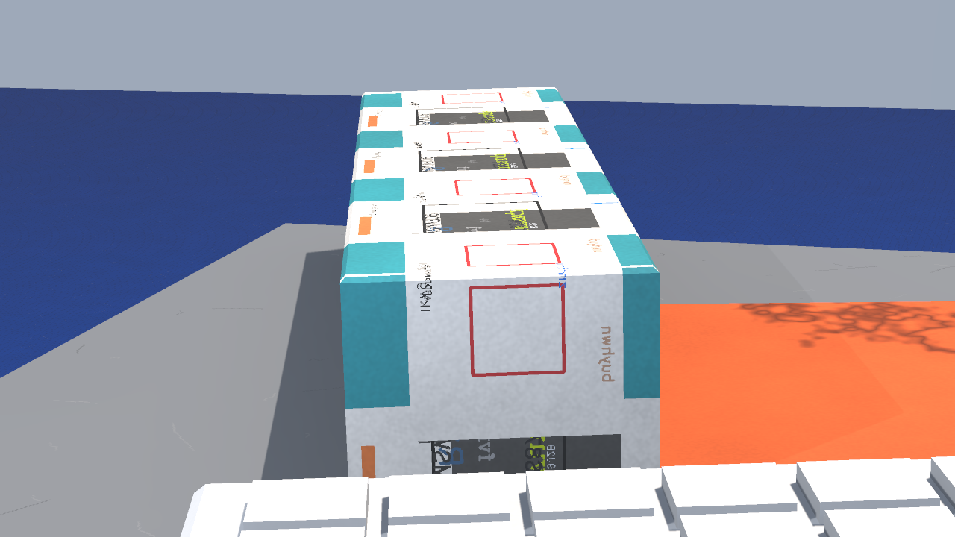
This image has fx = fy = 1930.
The straight-line distance between the box at (492, 293) and pixel (547, 399) is 2 cm.
The box at (492, 293) sits 29 cm from the camera.
Ranking pixel (657, 133) and pixel (885, 254) by depth, the farther comes out as pixel (657, 133).
The distance between the lens and pixel (351, 473) is 30 cm.
